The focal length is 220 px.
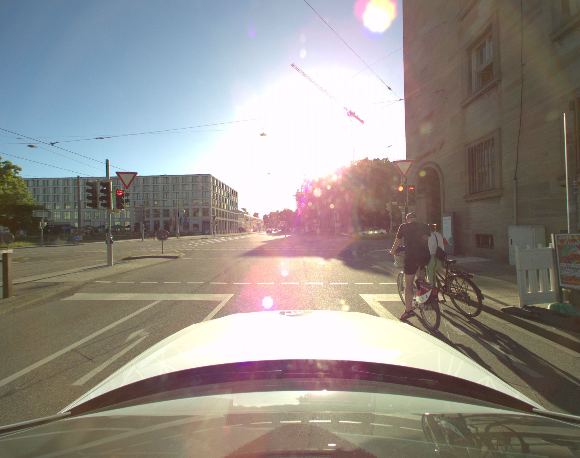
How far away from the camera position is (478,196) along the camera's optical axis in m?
8.70

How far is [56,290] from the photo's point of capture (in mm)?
5430

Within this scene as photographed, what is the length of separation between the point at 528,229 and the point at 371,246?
11.0m

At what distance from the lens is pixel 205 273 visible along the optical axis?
7620 millimetres

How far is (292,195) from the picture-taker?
52.5 m

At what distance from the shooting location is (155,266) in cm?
922

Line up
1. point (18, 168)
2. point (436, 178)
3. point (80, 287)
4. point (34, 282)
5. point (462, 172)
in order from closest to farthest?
point (80, 287) < point (34, 282) < point (462, 172) < point (436, 178) < point (18, 168)

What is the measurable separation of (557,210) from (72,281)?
14359mm

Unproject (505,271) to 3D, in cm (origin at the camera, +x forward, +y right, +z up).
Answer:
(637, 620, -127)

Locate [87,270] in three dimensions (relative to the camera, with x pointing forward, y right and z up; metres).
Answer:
(8.10, -7.72, -1.58)

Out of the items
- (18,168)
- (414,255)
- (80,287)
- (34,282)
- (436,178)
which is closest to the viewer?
(414,255)

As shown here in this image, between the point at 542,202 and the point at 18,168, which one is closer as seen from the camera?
the point at 542,202

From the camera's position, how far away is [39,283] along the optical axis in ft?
20.7

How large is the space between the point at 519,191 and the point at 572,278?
5189 millimetres

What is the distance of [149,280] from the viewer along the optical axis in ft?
22.2

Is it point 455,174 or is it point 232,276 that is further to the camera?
point 455,174

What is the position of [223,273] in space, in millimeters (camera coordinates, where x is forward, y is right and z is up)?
(7665, -2488, -1584)

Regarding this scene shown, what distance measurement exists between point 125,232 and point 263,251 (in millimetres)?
84503

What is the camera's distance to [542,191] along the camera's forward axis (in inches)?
258

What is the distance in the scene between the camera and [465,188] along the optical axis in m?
9.41

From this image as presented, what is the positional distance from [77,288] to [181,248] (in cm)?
1358

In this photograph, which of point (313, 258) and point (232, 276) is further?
point (313, 258)

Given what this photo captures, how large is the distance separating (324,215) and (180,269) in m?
37.8
